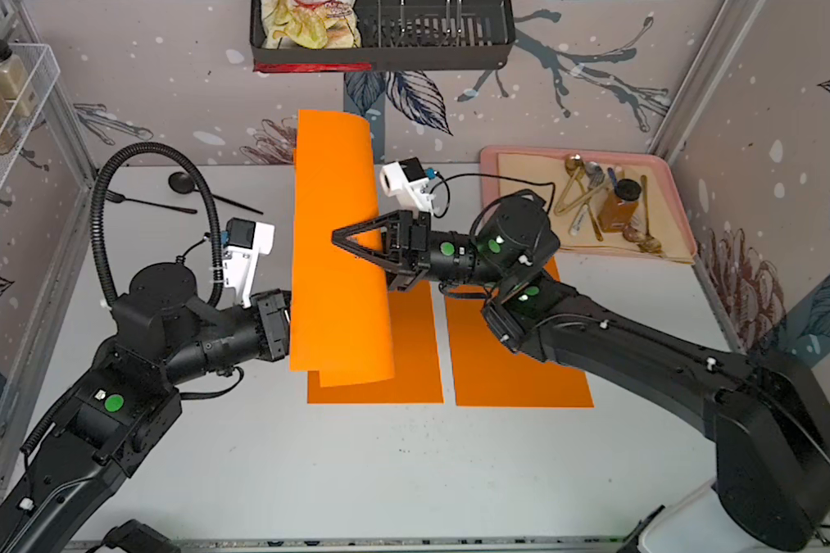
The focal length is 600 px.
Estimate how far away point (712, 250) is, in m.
1.10
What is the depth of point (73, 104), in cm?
116.1
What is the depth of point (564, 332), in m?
0.58
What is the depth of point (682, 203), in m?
1.15
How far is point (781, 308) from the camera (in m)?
0.93
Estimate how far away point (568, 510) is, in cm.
81.5
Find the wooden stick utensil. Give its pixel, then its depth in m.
(644, 179), 1.200 m
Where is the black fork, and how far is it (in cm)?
(112, 197), 119.8 cm
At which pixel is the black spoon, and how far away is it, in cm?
(179, 183), 118.4 cm
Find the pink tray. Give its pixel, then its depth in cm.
(490, 156), 124.4 cm
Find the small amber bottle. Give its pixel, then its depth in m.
(618, 213), 1.072 m
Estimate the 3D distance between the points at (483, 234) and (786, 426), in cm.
29.5
